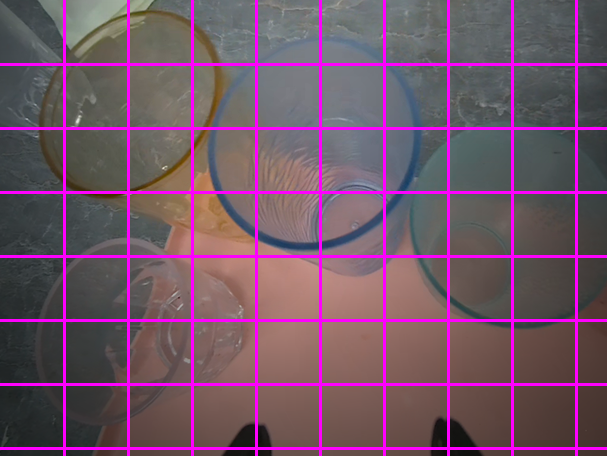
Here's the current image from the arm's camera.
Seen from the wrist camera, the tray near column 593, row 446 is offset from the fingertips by 14.5 cm right.
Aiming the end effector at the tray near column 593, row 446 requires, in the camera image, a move down.
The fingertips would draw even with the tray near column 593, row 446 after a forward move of 8.7 cm.
